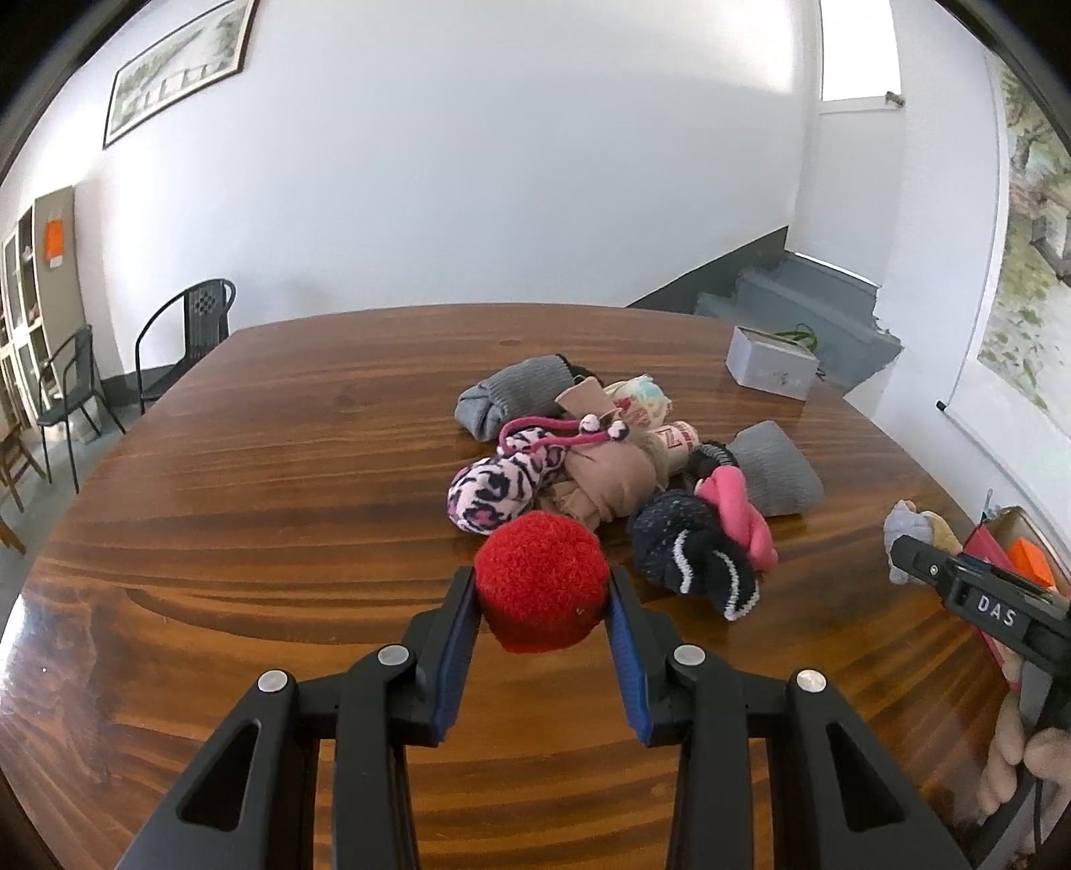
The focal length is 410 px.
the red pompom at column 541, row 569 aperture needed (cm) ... 3.5
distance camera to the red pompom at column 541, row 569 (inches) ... 3.9
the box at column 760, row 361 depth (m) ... 0.441
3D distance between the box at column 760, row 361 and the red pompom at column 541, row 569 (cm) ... 46.2
